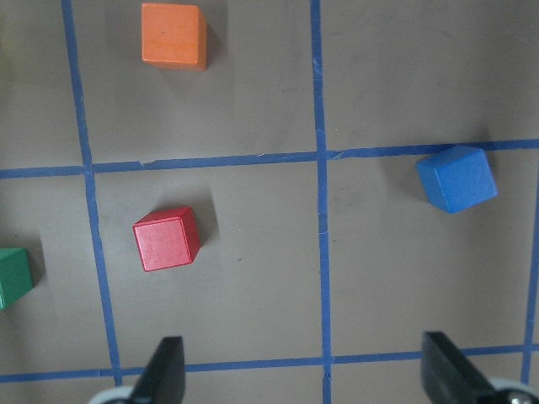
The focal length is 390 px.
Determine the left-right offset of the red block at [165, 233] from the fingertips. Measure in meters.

About 0.114 meters to the left.

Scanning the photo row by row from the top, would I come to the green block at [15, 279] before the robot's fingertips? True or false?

True.

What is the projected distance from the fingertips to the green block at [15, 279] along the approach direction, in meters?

0.242 meters from the fingertips.

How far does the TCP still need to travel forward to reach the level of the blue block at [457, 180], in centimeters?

Approx. 21.3 centimeters.

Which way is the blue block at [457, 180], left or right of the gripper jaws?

I'm going with right.

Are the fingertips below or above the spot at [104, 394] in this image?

The fingertips appear above the spot at [104, 394] in the image.

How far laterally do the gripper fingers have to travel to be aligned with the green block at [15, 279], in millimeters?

279 millimeters to the left, roughly.

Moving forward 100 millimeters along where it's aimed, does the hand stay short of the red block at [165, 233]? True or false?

True.

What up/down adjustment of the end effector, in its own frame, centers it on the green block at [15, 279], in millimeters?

Shift 45 millimeters down.

